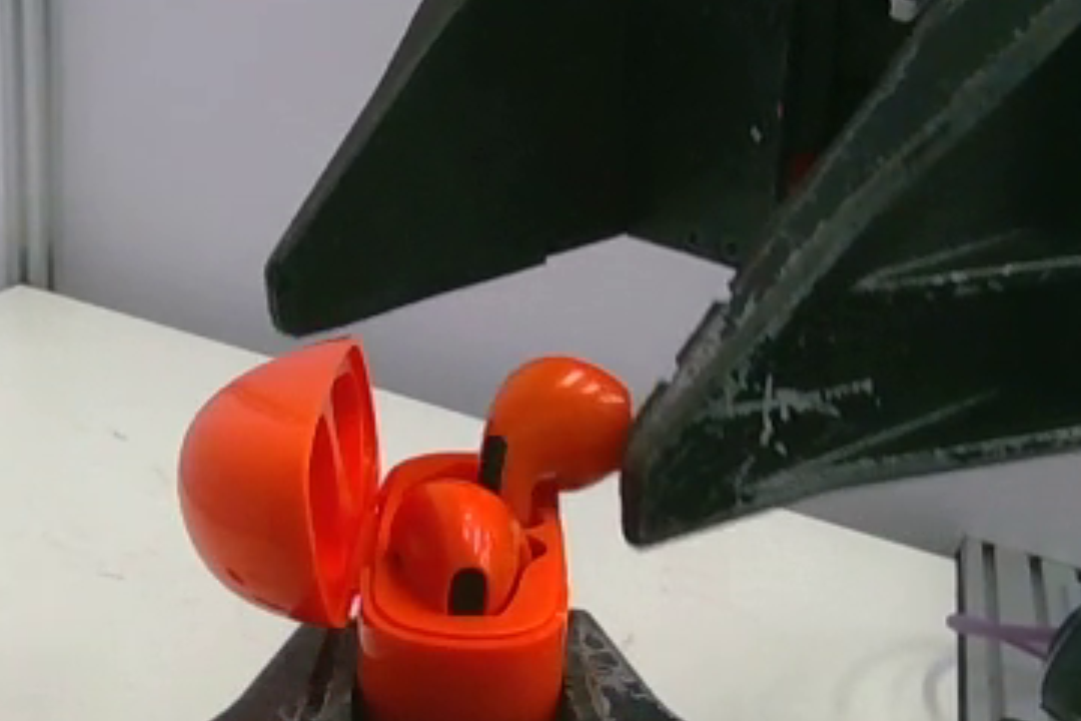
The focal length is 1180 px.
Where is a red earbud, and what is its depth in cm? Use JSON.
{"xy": [563, 410], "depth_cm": 12.8}
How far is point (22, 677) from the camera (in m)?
0.513
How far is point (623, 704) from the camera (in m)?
0.107
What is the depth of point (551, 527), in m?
0.125
